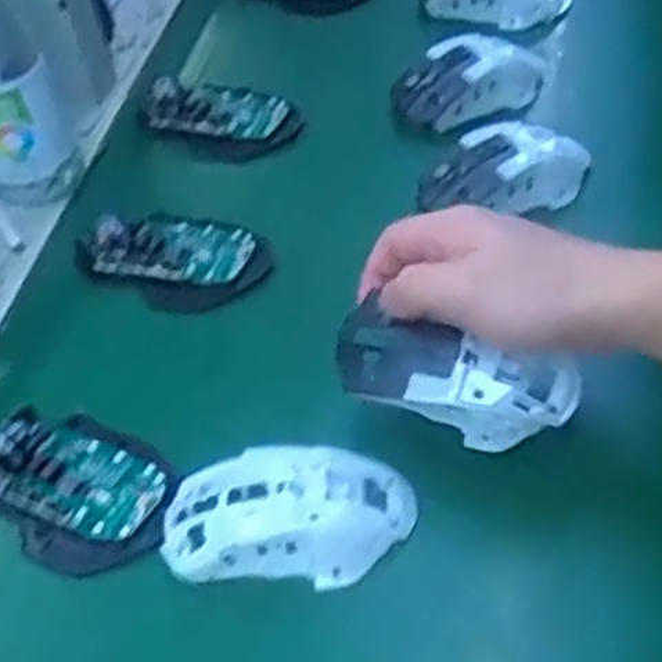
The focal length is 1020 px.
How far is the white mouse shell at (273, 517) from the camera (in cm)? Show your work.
Edges: (166, 511), (415, 524)
True size ≈ 11.7 cm
Size in pixels = sqrt((415 - 166)^2 + (524 - 511)^2) = 249 px
Distance = focal length * true size / size in pixels = 1020 * 11.7 / 249 = 47.9 cm
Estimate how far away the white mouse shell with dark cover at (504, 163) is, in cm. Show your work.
Edges: (423, 179), (584, 185)
True size ≈ 10.2 cm
Size in pixels = sqrt((584 - 423)^2 + (185 - 179)^2) = 161 px
Distance = focal length * true size / size in pixels = 1020 * 10.2 / 161 = 64.6 cm
